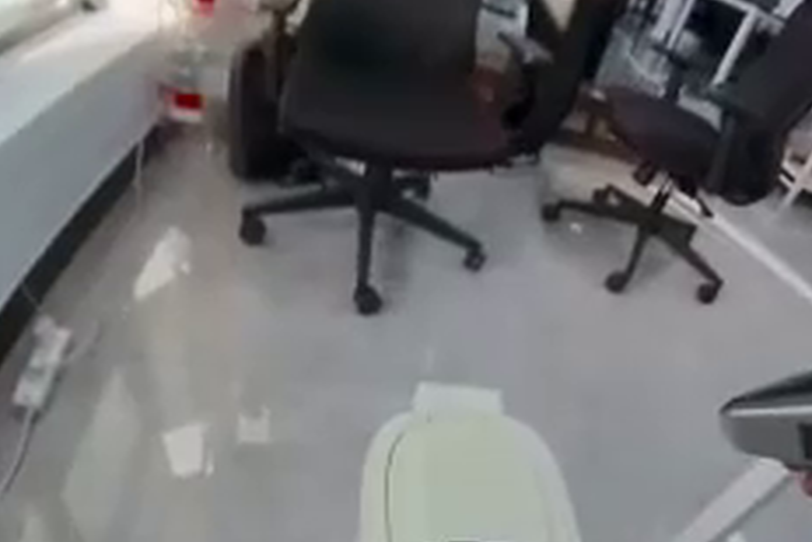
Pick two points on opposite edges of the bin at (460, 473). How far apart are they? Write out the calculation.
True span ≈ 21.5 cm
Edges: (360, 469), (556, 465)
Span in the image = √((556 − 360)² + (469 − 465)²) = 196 px
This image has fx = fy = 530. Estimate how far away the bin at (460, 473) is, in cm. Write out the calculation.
Distance = focal length × true span ÷ span in the image = 530 × 21.5 ÷ 196 = 58.1 cm
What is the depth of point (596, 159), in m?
2.487
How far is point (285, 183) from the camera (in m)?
1.562
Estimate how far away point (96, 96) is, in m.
1.056
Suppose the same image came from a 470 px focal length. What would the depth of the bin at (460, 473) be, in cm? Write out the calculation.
Distance = focal length × true span ÷ span in the image = 470 × 21.5 ÷ 196 = 51.6 cm
